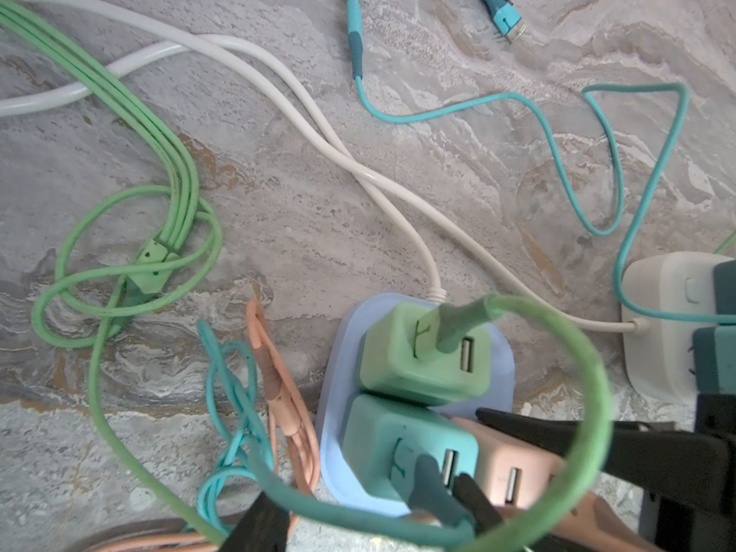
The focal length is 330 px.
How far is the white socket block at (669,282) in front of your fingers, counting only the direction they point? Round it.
14 centimetres
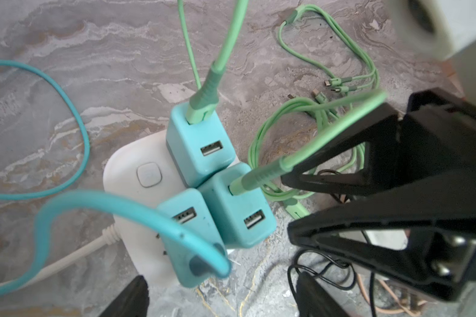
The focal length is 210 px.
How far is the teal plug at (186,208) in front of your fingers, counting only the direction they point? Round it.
2 centimetres
